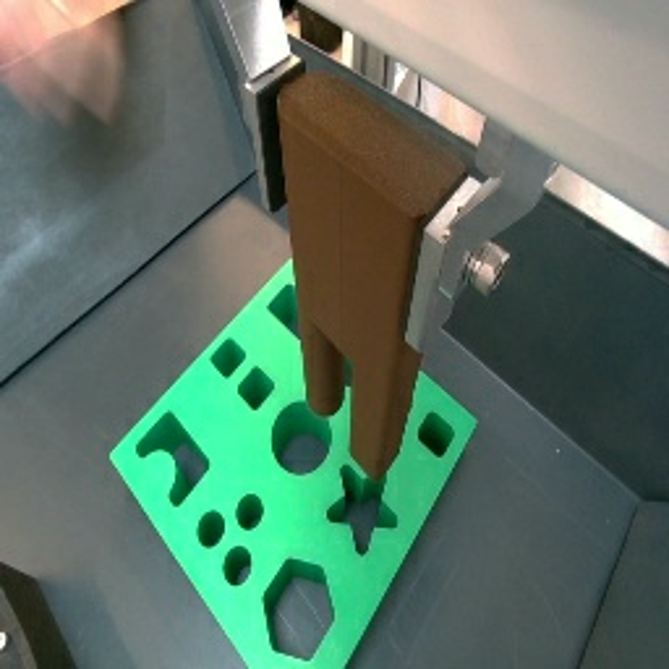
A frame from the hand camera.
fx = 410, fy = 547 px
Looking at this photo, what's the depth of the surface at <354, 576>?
30.6 centimetres, roughly.
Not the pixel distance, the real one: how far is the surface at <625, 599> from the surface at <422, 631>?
The distance is about 16.3 centimetres.
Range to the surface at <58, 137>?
Roughly 45.7 centimetres from the viewpoint.
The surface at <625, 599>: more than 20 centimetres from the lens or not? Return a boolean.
True
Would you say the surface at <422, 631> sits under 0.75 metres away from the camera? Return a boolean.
True
